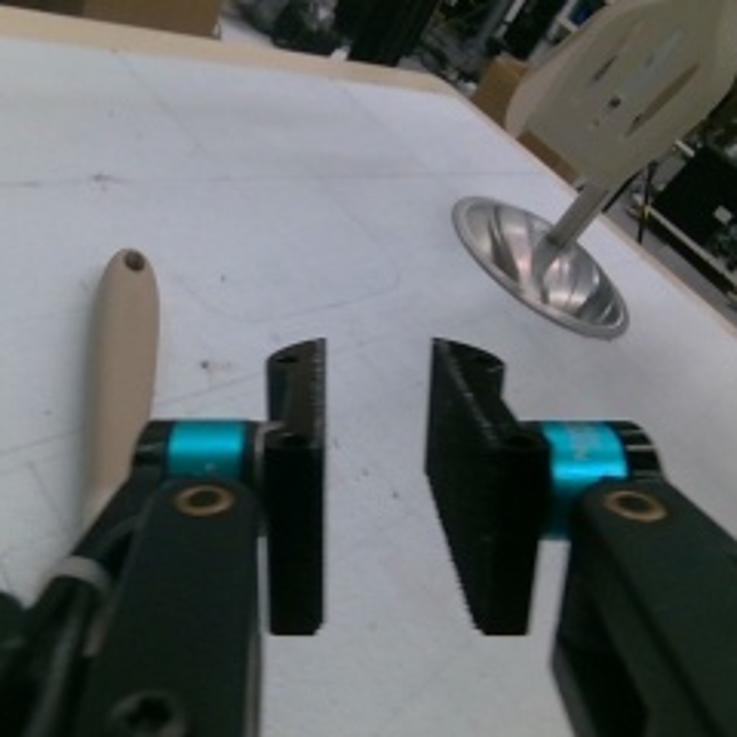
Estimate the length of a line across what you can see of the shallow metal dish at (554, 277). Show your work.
Real size ≈ 14.6 cm
Edges: (458, 203), (624, 330)
Size in the image = sqrt((624 - 458)^2 + (330 - 203)^2) = 209 px
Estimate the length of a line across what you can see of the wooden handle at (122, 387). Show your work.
Real size ≈ 1.9 cm
Edges: (90, 385), (152, 389)
Size in the image = sqrt((152 - 90)^2 + (389 - 385)^2) = 62 px
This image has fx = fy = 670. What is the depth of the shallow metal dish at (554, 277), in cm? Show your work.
Distance = focal length * real size / size in the image = 670 * 14.6 / 209 = 46.8 cm
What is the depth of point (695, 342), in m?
0.527
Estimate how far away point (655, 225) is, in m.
2.783
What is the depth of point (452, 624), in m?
0.225
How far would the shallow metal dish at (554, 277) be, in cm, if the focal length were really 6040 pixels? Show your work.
Distance = focal length * real size / size in the image = 6040 * 14.6 / 209 = 421.9 cm
